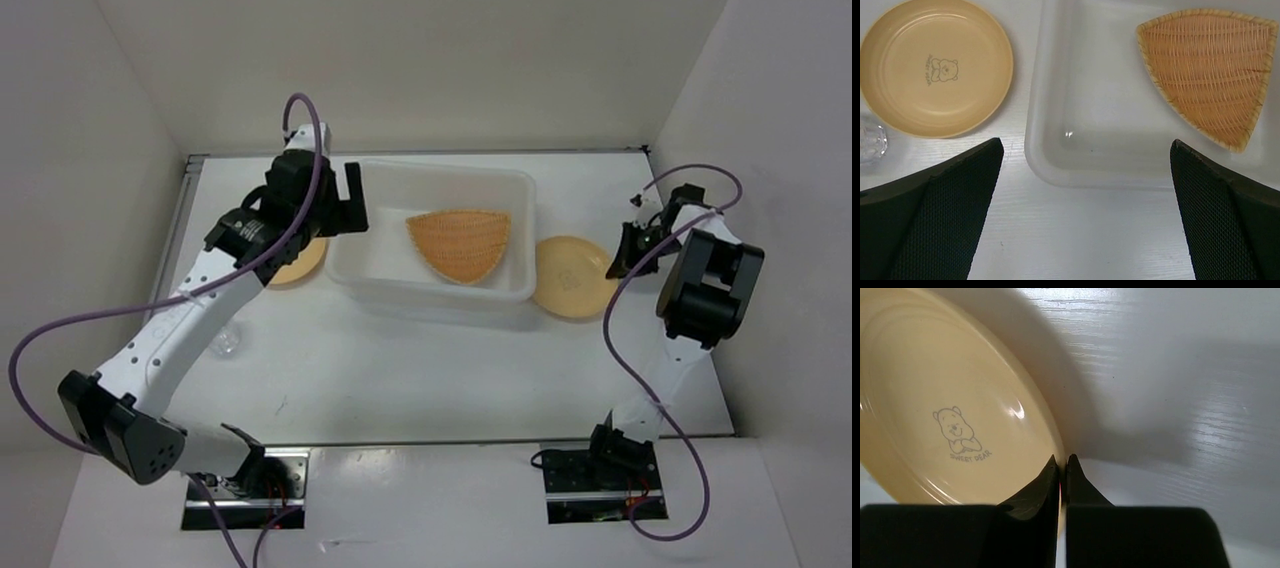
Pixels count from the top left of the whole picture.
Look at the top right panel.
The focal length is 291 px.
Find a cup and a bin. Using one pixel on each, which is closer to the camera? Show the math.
Cup: at (871, 140), depth ~ 38.2 cm
Bin: at (1046, 79), depth ~ 31.5 cm
Compare the depths: 31.5 < 38.2
Answer: bin
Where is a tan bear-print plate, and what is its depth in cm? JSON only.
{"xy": [936, 75], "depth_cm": 40.4}
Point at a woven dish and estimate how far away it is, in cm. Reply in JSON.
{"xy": [1211, 71], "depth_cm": 43.1}
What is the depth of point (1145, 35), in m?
0.420
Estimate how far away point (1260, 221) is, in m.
0.066
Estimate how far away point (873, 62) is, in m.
0.390
